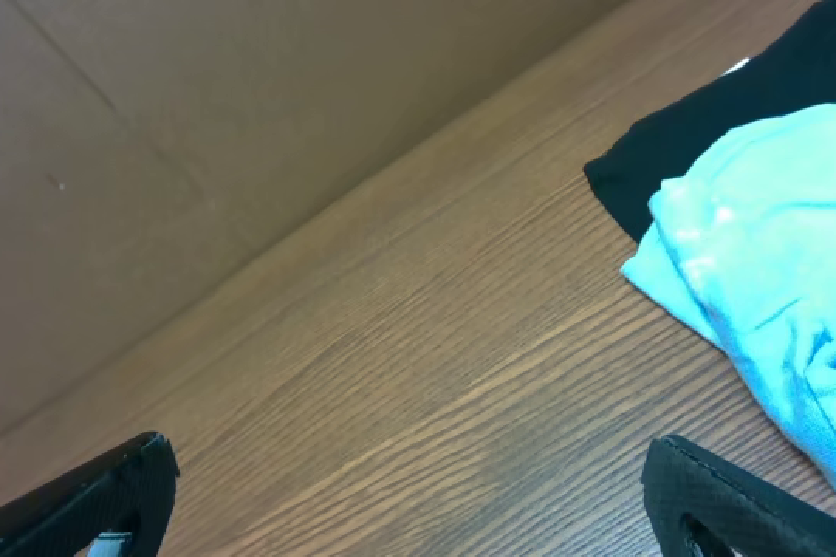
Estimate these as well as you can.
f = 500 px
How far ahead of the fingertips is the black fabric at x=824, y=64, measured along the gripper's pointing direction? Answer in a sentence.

Projected onto the approach axis, the distance from the fingertips to the black fabric at x=824, y=64 comes to 301 millimeters.

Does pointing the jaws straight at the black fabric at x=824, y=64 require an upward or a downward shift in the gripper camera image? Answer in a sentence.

Going by the hand-eye camera, the hand must shift toward the black fabric at x=824, y=64 up.

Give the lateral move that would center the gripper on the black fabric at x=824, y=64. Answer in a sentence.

Centering the tool tip on the black fabric at x=824, y=64 calls for a sideways translation of 283 millimeters right.

